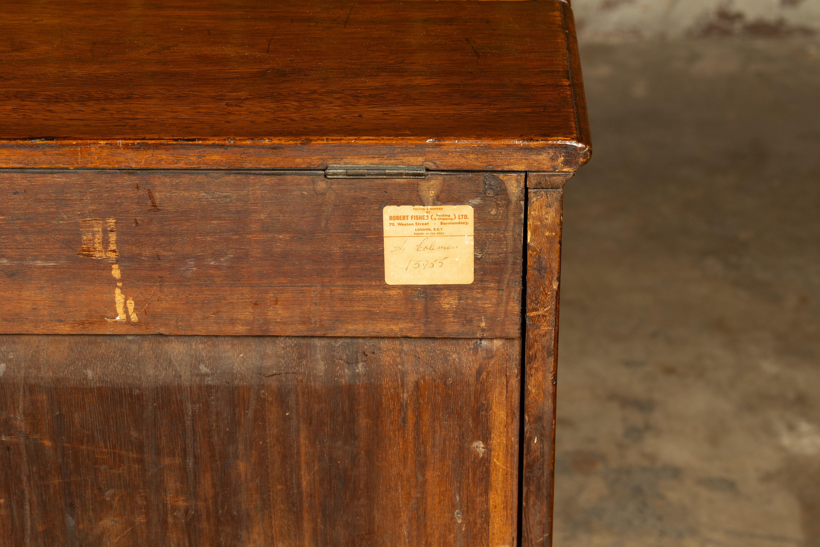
Prompt: how far away is the brass hinge plate at (375, 171) from pixel (137, 52)
In centimeters, please.
Response: approx 24 cm

Prompt: Report the point-to-point distance between pixel (156, 55) and pixel (201, 118). In centimeters, please.
Response: They're about 13 cm apart.

Prompt: In this image, which is closer: pixel (156, 55) or the brass hinge plate?
Response: The closer one is the brass hinge plate.

Prompt: Checking: how far is pixel (201, 118) from my camera right now in centimeters?
Response: Approximately 82 cm.

Prompt: Judge whether pixel (112, 403) lies more than 50 cm away from the camera.
Response: Yes.

Prompt: Is the gap between the camera and pixel (137, 52) smaller than 200 cm?
Response: Yes.

